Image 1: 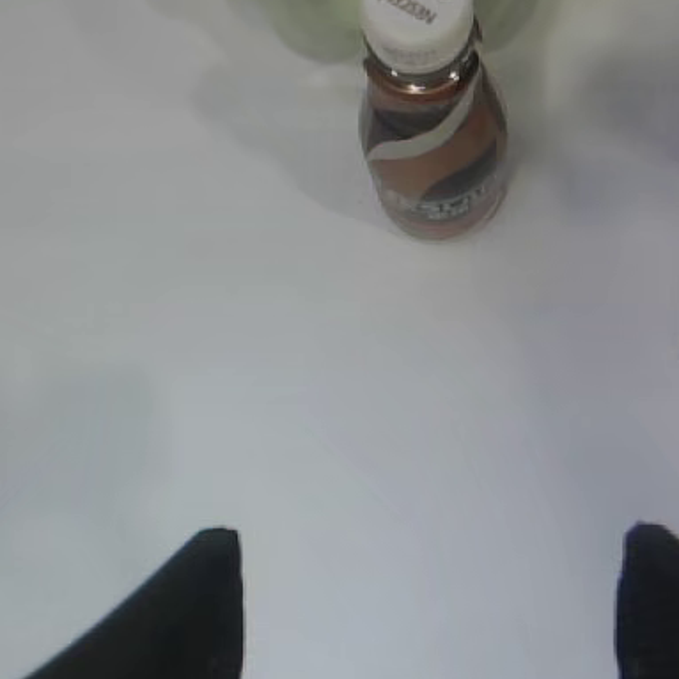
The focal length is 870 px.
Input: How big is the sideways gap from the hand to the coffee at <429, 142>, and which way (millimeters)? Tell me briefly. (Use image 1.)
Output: Roughly 2 mm to the right.
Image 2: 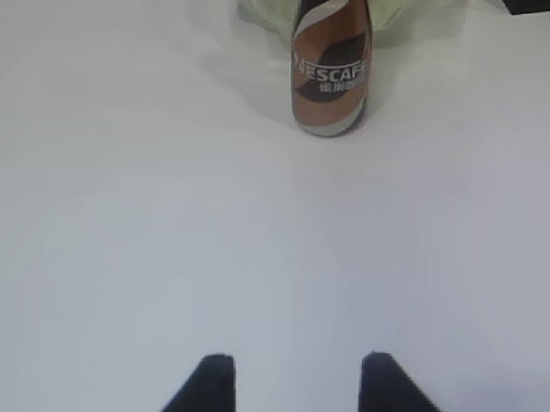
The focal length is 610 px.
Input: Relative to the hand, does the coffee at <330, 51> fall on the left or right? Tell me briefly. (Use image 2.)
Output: Right!
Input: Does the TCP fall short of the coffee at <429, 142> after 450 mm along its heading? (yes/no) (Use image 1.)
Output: no
